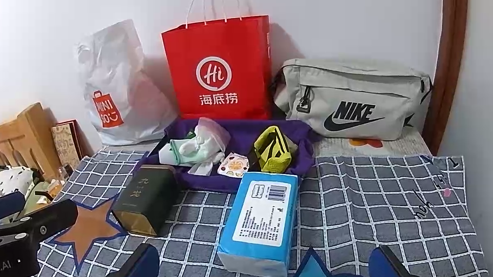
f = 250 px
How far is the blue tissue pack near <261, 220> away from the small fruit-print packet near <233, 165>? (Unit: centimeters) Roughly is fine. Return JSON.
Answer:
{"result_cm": 19}
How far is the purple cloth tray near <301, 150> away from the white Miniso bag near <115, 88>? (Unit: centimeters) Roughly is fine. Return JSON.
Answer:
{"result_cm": 44}
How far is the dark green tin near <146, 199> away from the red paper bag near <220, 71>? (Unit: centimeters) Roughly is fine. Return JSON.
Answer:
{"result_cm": 33}
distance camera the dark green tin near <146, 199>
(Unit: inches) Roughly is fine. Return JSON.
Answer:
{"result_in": 15}
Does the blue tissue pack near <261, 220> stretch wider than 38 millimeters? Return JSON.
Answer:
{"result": true}
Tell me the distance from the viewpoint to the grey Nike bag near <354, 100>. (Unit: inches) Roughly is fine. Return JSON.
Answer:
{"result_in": 21}
